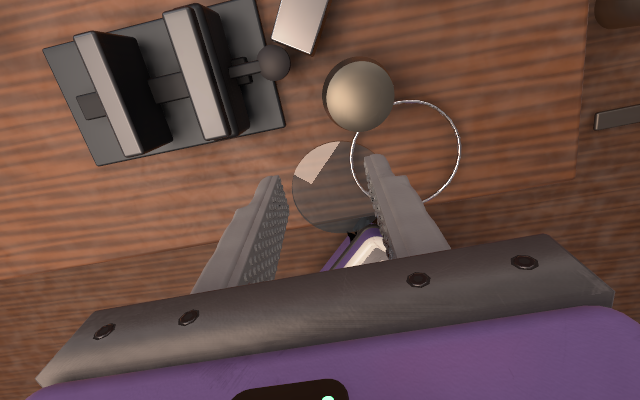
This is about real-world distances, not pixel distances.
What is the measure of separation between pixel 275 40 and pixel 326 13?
75 mm

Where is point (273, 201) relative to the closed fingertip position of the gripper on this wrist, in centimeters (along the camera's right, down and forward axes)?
(-2.5, 0.9, -2.7)

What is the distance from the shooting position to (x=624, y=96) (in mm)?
682

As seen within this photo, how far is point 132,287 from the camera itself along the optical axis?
907mm

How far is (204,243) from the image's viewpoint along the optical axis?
595 millimetres

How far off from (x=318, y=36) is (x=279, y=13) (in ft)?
0.180

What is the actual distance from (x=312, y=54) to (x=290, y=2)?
6.4 cm

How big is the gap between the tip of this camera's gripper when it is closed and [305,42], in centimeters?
29.6

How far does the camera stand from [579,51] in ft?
1.503

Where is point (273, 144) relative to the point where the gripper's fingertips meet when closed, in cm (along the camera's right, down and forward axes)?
(-7.7, -8.0, 33.7)

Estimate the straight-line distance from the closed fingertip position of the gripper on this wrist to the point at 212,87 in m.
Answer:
0.277

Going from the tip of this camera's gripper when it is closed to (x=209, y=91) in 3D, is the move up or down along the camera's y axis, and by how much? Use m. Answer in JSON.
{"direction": "up", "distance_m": 0.122}

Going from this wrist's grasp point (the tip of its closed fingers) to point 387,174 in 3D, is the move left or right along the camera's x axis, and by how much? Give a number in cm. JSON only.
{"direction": "right", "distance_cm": 2.7}

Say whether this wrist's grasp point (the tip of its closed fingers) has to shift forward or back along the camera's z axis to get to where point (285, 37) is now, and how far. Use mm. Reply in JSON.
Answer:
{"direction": "forward", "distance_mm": 225}

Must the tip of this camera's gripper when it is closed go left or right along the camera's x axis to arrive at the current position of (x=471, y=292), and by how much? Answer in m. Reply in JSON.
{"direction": "right", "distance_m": 0.025}

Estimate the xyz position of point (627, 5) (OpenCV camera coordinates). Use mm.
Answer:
(524, -331, 558)

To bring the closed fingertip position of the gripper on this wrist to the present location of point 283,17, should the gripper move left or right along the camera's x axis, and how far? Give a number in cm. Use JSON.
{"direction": "left", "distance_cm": 4.8}

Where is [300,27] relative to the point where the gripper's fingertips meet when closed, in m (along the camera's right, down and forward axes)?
(-0.027, -0.205, 0.220)

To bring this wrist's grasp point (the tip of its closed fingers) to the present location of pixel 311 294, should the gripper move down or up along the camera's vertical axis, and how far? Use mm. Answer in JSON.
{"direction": "down", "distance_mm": 29}

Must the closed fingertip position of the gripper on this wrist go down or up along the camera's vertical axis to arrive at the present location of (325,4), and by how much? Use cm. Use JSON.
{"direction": "up", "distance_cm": 22.8}
